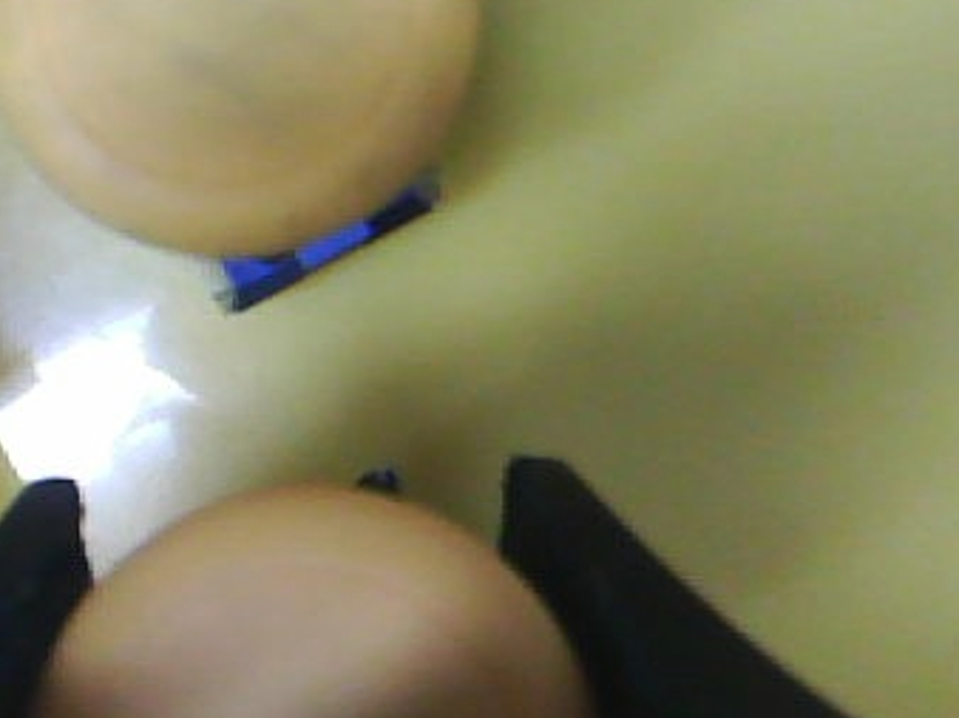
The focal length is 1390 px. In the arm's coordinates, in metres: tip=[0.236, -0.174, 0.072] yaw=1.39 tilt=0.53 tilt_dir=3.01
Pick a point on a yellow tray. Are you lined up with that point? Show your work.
Yellow tray: at (815, 242)
Spot straight below the gripper: (322, 580)
Gap right in the image ≈ 0.063 m
Gap up in the image ≈ 0.035 m
Image right, in the arm's axes = (cos(yaw), sin(yaw)) = (cos(1.39), sin(1.39)) = (0.180, 0.984)
Image up, in the arm's axes = (-sin(yaw), cos(yaw)) = (-0.984, 0.180)
Move = gap right × image right + gap up × image up = 0.063 × (0.180, 0.984) + 0.035 × (-0.984, 0.180) = (-0.023, 0.068) m
New position = tip + move = (0.236, -0.174) + (-0.023, 0.068) = (0.213, -0.106) m
Length of the move = √((-0.023)² + 0.068²) = 0.072 m
Lined up (within 0.02 m)? 0.072 ≥ 0.02, so no
